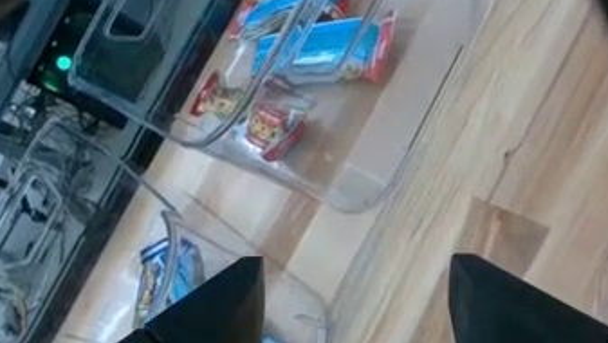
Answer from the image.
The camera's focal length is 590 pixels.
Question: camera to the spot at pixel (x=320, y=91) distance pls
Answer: 370 mm

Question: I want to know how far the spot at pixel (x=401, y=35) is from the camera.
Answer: 351 mm

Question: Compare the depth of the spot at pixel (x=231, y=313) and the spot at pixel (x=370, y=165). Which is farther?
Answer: the spot at pixel (x=370, y=165)

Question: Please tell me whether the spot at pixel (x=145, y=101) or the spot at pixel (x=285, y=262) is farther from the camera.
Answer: the spot at pixel (x=145, y=101)

